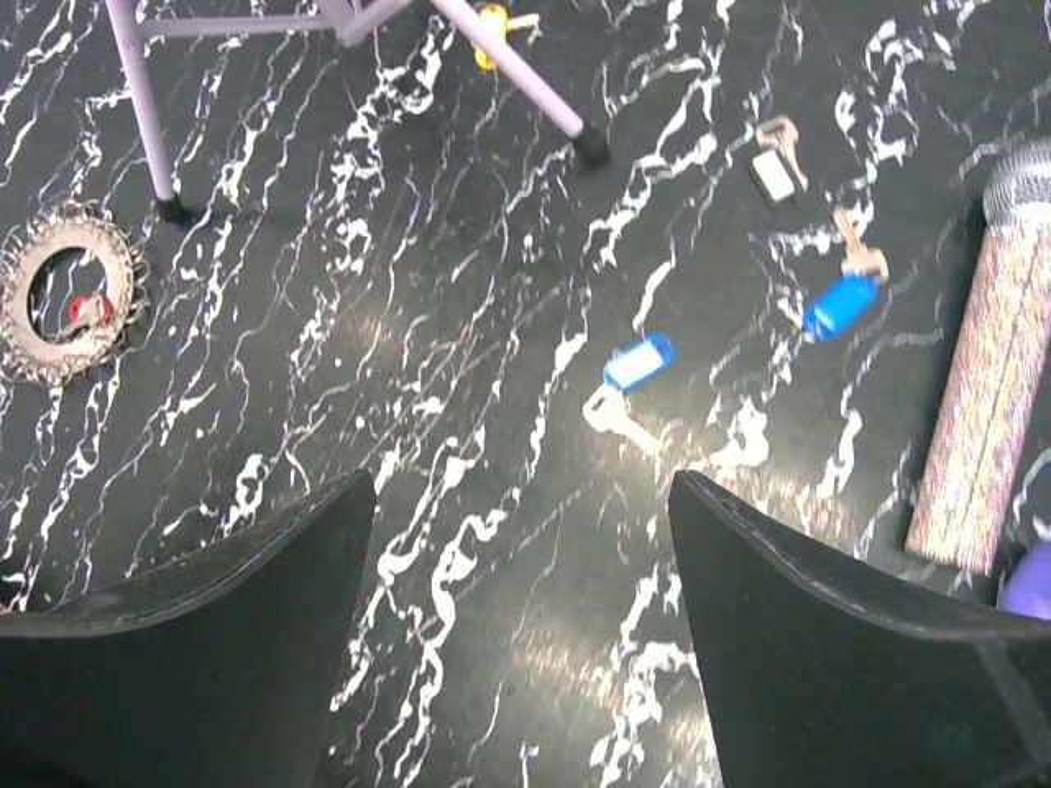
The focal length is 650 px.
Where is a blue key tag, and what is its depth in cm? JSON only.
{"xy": [633, 365], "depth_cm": 40.9}
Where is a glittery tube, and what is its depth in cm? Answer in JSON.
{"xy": [997, 360], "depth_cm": 32.8}
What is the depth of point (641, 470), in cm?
40.0
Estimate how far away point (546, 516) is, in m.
0.411
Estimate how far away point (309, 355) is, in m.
0.476
